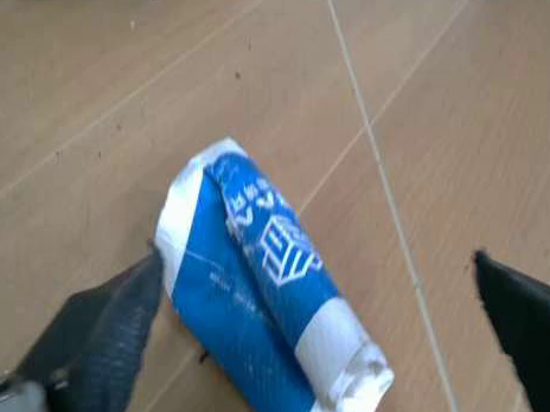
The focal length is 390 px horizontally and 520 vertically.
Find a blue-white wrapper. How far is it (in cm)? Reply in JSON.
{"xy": [250, 288], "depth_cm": 17.3}
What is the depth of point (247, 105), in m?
0.29
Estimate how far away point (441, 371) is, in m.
0.21
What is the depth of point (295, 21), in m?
0.35
